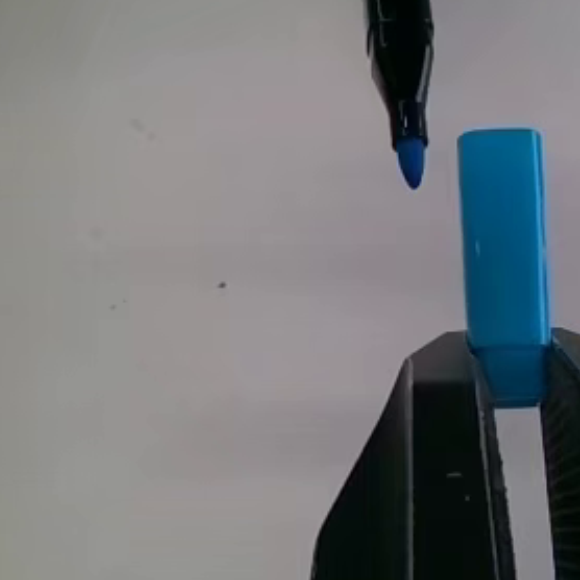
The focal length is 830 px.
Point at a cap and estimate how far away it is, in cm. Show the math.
Position in the image: (503, 263)
Edge pixels: (499, 128), (512, 407)
Size in the image = sqrt((512 - 499)^2 + (407 - 128)^2) = 279 px
Actual size: about 3.5 cm
Distance = focal length * actual size / size in the image = 830 * 3.5 / 279 = 10.4 cm
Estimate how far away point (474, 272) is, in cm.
10.0
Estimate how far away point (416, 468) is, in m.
0.07
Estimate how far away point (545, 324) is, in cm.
9.8
